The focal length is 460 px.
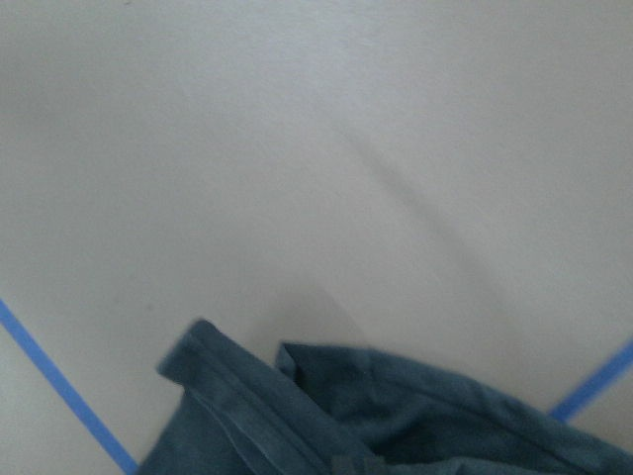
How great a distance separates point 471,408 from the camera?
23.6 cm

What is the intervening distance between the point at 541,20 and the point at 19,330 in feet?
1.116

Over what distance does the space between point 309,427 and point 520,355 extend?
0.111 metres

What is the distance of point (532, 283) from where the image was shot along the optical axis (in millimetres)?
228

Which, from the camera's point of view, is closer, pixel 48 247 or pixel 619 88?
pixel 619 88

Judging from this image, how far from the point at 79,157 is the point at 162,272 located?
84mm

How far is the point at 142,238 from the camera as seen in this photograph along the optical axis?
0.262m

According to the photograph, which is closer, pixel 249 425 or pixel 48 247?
pixel 249 425

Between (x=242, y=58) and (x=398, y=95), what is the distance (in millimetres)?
89

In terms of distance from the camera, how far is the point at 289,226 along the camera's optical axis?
0.249 meters

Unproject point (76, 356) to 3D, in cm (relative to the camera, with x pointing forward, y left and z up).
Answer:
(26.7, 14.1, -7.1)

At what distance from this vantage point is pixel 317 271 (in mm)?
246

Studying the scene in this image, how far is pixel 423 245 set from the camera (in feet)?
0.766

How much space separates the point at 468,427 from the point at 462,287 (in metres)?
0.073

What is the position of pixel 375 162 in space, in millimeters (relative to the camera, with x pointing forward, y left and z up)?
(243, -31, 39)

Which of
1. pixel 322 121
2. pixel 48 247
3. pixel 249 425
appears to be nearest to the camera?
pixel 249 425

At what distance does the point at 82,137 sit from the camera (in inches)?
10.50

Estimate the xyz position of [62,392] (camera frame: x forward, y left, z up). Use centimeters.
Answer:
(26.8, 15.0, -9.2)

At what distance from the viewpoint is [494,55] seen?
0.237m

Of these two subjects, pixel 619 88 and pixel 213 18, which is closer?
pixel 619 88

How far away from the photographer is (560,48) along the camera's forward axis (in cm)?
23.3

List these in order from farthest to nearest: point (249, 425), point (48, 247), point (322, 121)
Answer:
point (48, 247), point (322, 121), point (249, 425)

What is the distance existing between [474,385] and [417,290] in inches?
2.26
